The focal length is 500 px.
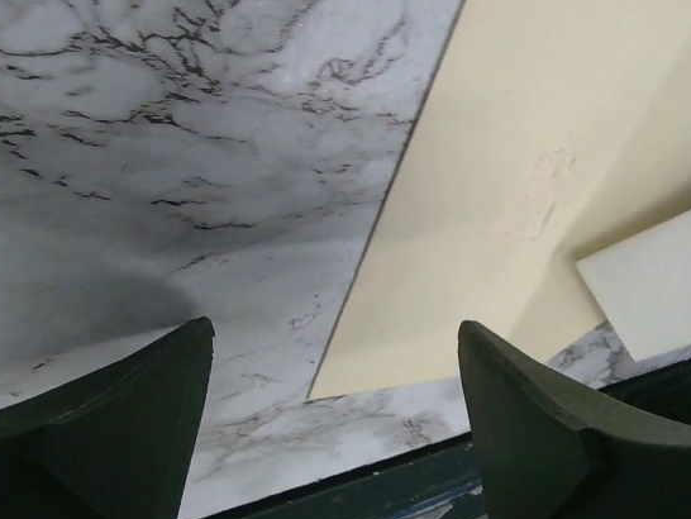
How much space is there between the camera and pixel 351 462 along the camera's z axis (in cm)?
26.0

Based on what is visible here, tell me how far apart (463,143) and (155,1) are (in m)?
0.101

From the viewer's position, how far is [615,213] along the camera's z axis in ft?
0.757

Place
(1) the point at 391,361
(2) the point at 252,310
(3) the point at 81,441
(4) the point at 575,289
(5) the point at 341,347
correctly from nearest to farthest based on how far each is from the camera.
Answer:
(3) the point at 81,441
(2) the point at 252,310
(5) the point at 341,347
(1) the point at 391,361
(4) the point at 575,289

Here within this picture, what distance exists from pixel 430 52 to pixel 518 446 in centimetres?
10.6

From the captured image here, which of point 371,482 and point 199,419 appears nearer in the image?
point 199,419

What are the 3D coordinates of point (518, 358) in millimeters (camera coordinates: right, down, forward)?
(38, 22, 108)

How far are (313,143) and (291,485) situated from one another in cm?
18.0

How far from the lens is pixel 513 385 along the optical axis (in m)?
0.096

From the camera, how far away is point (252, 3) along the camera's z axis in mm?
113

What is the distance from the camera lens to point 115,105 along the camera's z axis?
0.369 feet

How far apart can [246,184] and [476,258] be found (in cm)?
10.8

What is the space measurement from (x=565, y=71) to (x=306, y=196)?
99 millimetres

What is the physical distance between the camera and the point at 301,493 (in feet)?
0.848

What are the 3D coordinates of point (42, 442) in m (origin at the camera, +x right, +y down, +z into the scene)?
(-0.042, 0.025, 0.069)

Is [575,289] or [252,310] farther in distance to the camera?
[575,289]

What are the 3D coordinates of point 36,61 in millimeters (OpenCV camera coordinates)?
(-62, -40, 101)

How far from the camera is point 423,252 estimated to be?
0.617 feet

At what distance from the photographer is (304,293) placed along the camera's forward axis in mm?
173

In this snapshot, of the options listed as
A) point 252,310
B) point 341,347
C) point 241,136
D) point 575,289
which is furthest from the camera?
point 575,289

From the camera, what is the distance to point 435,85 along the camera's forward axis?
14.7cm

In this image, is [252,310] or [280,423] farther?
[280,423]

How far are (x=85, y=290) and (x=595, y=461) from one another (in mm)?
127
